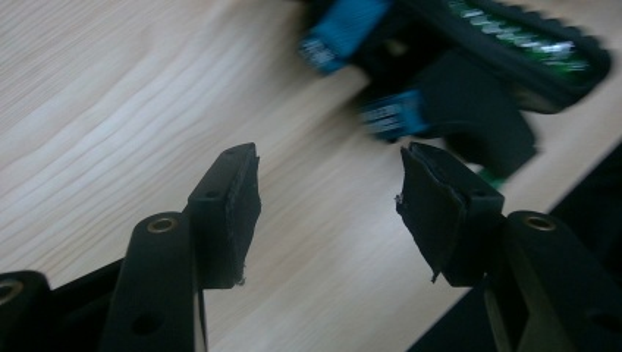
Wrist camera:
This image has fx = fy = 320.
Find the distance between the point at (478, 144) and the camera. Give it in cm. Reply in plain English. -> Along the camera's viewing axis, the point at (478, 144) is 16.9 centimetres out.
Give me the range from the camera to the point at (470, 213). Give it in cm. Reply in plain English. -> The depth of the point at (470, 213) is 7.5 centimetres.
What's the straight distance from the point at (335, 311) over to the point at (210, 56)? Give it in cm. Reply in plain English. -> The vector from the point at (335, 311) to the point at (210, 56) has a length of 17.7 centimetres.
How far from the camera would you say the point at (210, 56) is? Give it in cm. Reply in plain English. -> The camera is separated from the point at (210, 56) by 19.9 centimetres.
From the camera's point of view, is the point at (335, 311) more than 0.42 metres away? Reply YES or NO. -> NO
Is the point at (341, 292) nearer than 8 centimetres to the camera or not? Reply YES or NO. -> NO
